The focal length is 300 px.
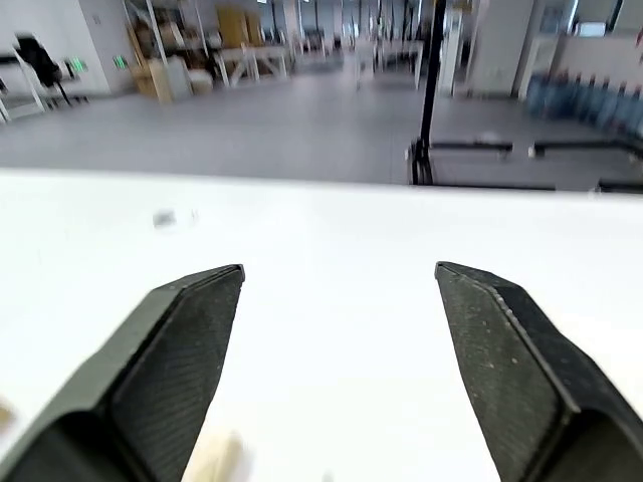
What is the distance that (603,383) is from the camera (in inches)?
2.03

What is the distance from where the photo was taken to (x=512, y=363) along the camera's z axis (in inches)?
2.36

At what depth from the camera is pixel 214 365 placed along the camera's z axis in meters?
0.079

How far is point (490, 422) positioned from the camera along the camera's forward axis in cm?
6.8

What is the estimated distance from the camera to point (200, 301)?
0.241 feet

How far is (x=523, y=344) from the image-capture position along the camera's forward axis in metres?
0.058

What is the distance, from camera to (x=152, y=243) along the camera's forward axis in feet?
1.221

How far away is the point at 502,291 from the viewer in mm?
69

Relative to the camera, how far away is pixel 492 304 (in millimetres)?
67

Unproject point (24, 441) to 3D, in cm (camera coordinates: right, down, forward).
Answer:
(-4.3, 2.6, 4.1)
